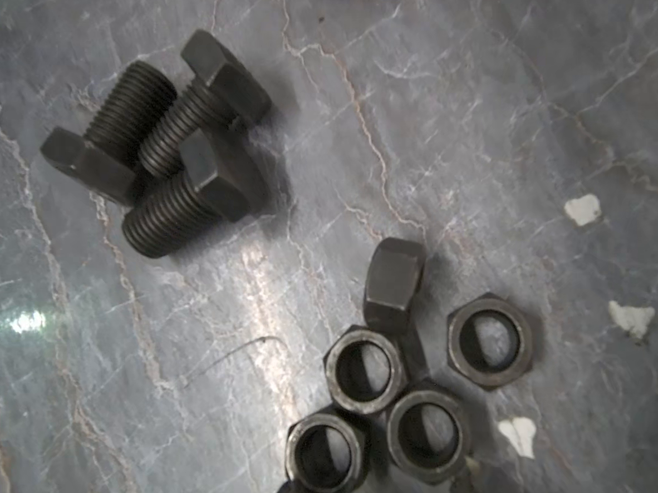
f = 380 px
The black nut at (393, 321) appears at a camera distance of 9 cm.
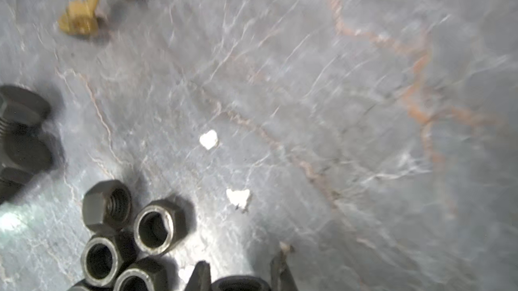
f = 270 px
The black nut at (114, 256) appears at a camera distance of 12 cm.
